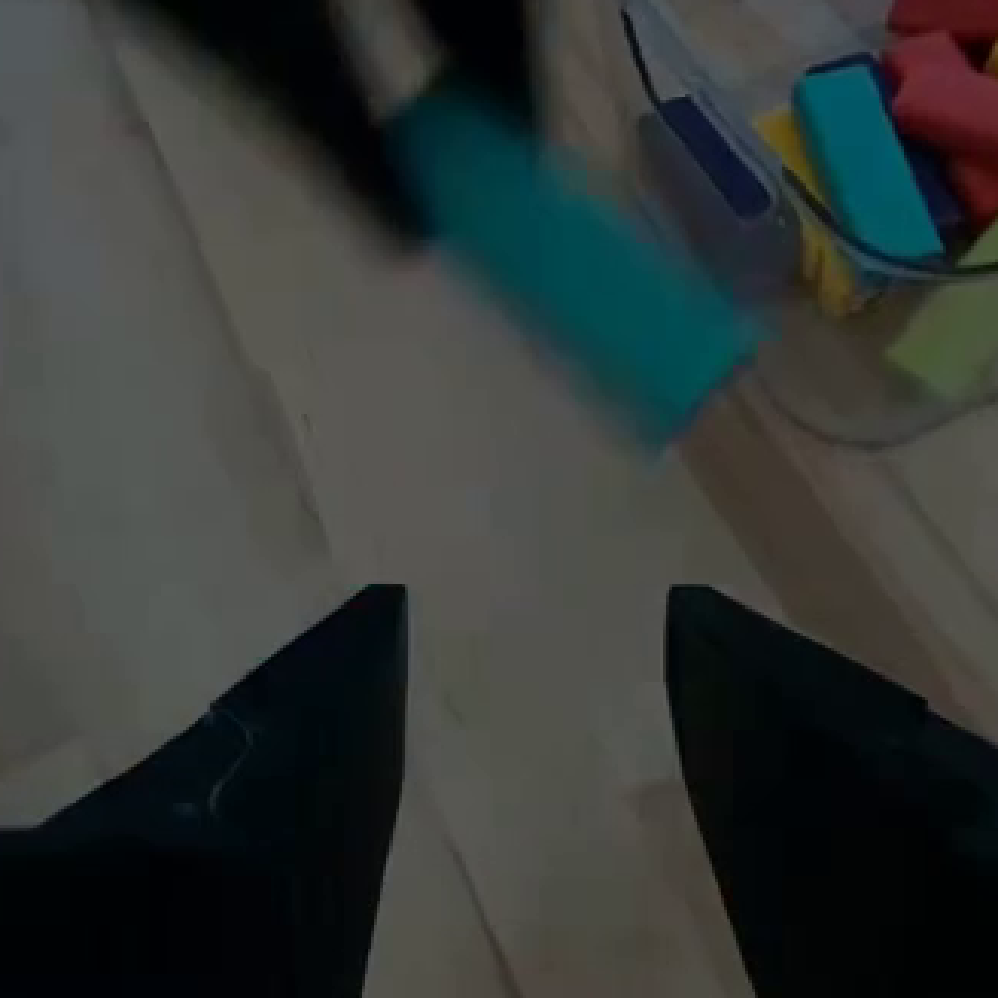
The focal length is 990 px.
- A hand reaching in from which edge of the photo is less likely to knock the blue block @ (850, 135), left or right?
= left
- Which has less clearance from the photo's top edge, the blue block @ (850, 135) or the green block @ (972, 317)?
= the blue block
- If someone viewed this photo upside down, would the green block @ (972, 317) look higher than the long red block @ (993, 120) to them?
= yes
